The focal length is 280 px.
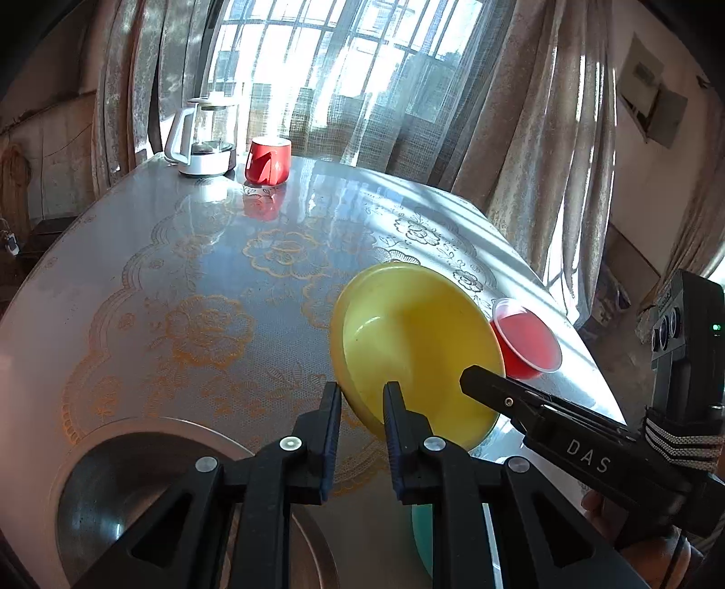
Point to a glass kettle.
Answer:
(204,141)

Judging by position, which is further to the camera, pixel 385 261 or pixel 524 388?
pixel 385 261

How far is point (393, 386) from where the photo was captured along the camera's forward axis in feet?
0.375

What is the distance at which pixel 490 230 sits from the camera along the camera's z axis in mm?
674

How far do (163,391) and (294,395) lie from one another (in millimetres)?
113

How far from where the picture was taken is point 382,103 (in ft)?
2.576

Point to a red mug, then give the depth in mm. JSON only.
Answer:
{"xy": [268, 161], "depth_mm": 431}

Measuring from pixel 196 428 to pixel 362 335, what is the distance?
0.376 ft

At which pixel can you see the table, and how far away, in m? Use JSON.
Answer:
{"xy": [181, 254], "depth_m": 0.291}

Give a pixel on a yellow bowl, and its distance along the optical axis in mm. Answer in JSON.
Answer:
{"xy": [417, 345], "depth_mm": 184}

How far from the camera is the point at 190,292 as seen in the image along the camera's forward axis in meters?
0.257

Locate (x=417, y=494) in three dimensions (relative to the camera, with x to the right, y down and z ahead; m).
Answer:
(0.016, 0.049, 0.065)

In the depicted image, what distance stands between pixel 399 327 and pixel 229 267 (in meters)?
0.224

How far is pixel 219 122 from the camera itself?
1.328 feet

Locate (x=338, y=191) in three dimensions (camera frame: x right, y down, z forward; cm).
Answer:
(-4.5, -26.2, 54.0)

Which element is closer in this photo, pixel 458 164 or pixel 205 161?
pixel 205 161

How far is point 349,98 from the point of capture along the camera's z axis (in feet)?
2.458

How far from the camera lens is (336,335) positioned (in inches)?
5.04

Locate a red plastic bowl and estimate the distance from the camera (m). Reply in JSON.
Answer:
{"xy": [528, 340], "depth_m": 0.327}

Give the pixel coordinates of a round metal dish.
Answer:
(91, 490)

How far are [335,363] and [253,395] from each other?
0.401 feet

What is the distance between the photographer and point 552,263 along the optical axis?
96.9 centimetres

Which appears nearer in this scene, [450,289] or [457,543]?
[457,543]
